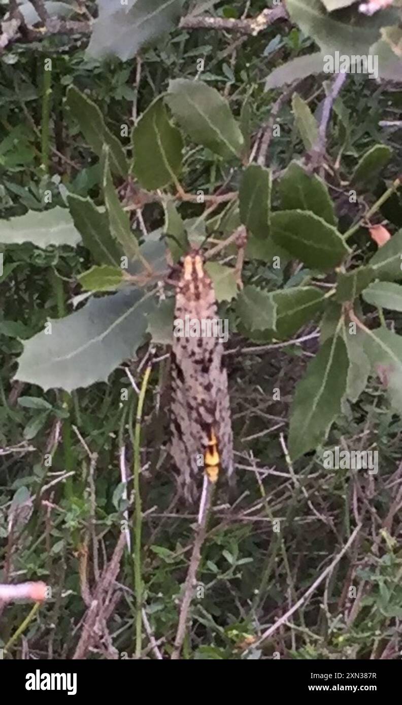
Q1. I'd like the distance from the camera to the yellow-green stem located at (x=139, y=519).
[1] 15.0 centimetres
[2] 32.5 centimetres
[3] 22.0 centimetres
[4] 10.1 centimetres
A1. [2] 32.5 centimetres

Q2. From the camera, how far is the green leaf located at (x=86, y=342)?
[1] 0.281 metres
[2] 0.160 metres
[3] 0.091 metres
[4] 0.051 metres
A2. [1] 0.281 metres

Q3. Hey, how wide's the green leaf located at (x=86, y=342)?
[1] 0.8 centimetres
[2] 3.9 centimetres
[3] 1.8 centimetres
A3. [3] 1.8 centimetres

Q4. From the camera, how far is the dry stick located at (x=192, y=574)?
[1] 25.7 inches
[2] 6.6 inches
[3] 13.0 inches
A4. [3] 13.0 inches

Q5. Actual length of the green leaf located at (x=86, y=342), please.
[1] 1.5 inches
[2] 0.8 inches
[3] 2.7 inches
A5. [1] 1.5 inches

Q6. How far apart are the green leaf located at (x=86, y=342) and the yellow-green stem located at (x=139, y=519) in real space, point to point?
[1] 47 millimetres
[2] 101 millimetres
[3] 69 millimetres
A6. [3] 69 millimetres

